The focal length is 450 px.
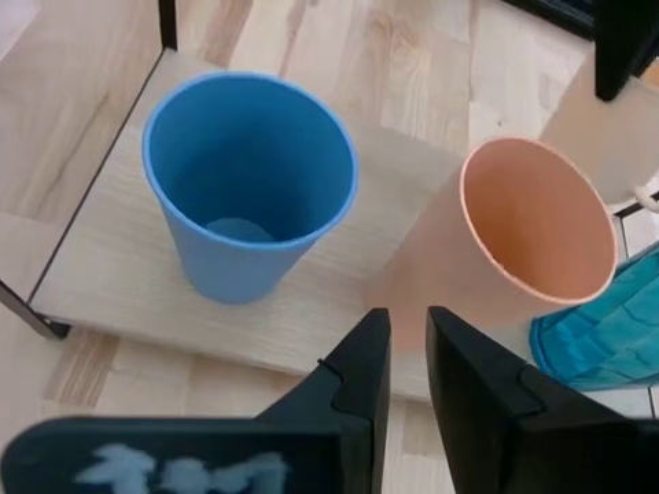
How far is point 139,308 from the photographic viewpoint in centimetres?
23.9

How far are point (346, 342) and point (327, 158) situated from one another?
0.130 metres

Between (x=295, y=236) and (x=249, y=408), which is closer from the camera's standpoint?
(x=295, y=236)

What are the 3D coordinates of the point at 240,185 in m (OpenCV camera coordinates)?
(-0.048, -0.033, 0.247)

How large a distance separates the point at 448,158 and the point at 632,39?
14.4 cm

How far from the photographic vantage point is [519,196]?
0.209 metres

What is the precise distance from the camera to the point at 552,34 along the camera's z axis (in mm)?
558

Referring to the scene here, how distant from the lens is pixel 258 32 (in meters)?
0.409

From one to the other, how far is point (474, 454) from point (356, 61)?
41.9 cm

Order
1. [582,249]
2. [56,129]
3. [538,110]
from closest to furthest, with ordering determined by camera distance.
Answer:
1. [582,249]
2. [56,129]
3. [538,110]

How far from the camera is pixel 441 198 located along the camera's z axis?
0.605 ft

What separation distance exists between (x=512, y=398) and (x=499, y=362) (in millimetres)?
12

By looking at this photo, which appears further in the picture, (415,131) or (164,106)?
(415,131)

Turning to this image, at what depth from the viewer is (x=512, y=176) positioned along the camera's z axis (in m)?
0.202

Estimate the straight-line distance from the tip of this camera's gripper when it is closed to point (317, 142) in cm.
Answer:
11.7

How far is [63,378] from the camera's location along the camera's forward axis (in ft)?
0.839

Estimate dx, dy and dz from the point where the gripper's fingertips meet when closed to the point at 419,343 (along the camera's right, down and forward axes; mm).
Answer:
(33, 36, 144)

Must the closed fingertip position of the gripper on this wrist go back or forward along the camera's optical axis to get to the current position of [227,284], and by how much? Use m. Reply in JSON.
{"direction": "forward", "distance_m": 0.103}

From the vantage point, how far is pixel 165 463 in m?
0.036

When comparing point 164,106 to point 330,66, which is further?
point 330,66

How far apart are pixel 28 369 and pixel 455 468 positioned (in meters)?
0.255

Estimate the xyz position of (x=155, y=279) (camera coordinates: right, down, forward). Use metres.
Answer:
(-0.093, 0.017, 0.247)

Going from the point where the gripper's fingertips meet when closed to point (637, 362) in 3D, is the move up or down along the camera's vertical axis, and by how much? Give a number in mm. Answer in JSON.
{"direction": "down", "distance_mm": 44}

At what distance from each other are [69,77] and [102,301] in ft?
0.634

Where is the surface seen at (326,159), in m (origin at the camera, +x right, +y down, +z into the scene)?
(-0.001, -0.039, 0.201)

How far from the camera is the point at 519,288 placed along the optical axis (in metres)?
0.154

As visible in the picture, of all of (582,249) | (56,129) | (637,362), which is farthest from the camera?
(56,129)
